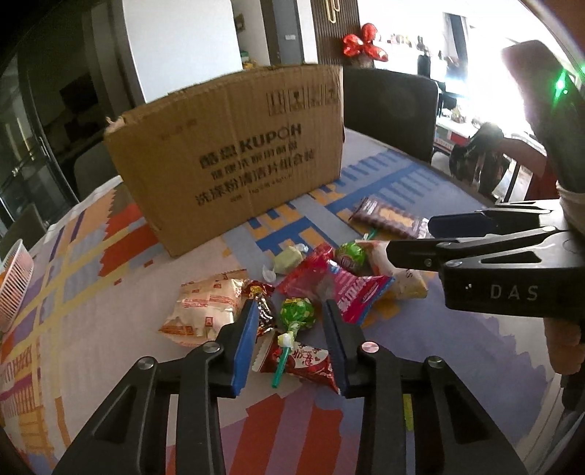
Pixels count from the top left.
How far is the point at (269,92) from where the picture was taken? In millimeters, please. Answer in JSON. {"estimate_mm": 156}
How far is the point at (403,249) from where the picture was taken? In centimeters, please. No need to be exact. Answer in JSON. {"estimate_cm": 12}
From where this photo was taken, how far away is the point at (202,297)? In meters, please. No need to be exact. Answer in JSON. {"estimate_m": 0.14}
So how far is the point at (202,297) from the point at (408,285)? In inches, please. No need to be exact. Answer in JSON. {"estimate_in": 6}
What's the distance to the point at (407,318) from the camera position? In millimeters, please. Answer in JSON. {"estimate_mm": 152}
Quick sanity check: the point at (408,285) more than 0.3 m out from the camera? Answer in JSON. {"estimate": false}
